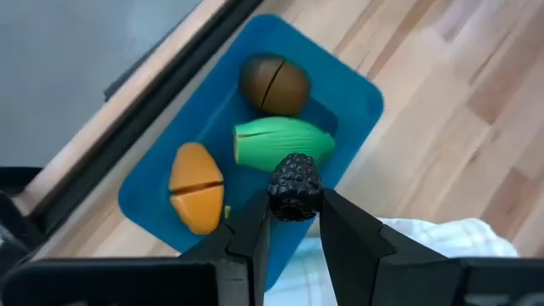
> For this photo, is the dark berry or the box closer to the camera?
The dark berry
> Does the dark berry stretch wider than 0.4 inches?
Yes
